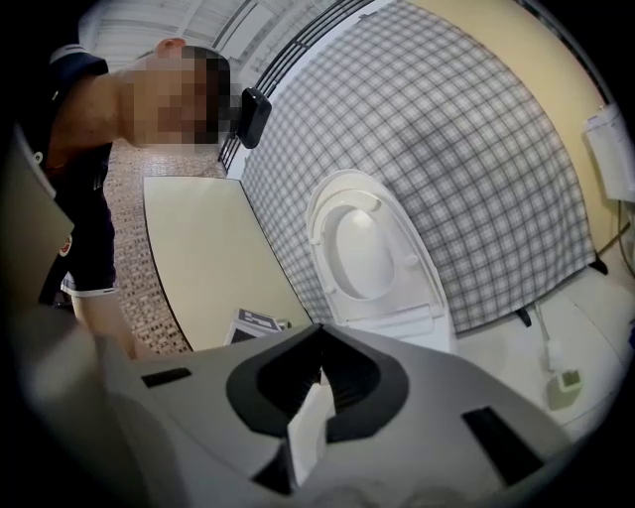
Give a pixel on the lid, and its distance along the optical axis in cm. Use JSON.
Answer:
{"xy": [361, 247], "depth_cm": 50.3}

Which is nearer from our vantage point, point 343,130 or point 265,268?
point 343,130

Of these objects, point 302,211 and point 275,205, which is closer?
point 302,211

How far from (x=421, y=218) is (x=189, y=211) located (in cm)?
138.5

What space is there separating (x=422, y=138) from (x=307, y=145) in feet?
1.826

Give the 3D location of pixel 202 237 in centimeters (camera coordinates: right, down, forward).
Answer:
(-80.4, -11.5, 88.3)

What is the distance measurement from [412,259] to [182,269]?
1138 millimetres

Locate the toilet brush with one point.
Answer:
(553,353)

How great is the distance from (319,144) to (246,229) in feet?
2.858

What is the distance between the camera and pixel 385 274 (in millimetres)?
460

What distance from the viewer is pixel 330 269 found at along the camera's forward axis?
528 millimetres

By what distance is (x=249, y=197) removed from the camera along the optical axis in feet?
4.168

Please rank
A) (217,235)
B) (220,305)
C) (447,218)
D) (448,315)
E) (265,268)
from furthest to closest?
(265,268) → (217,235) → (220,305) → (447,218) → (448,315)

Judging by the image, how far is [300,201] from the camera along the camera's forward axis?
34.36 inches

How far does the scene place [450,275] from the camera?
1.683 feet

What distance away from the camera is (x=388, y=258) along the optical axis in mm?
448

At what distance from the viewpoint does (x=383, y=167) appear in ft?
1.785

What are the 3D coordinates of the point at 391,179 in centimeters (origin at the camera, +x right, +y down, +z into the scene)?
(29.7, -30.9, 54.5)

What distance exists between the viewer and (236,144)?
7.477 ft
